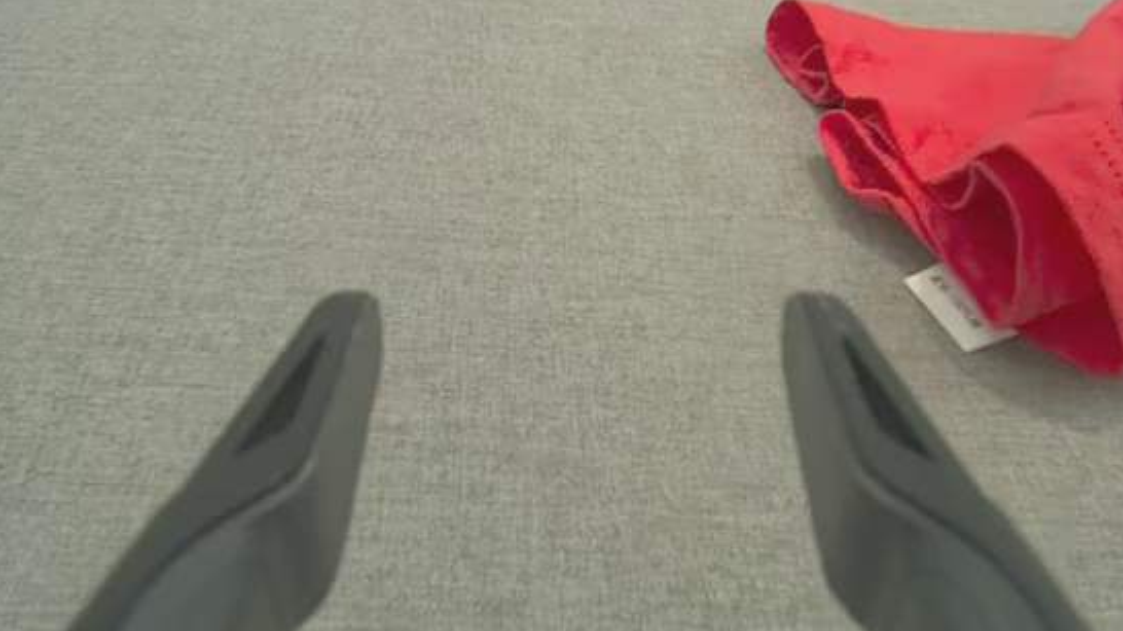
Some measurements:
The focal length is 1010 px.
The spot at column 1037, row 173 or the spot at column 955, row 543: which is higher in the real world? The spot at column 955, row 543
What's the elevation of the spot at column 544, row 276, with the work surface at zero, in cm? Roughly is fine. 0 cm
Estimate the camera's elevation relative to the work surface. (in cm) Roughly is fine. 17 cm
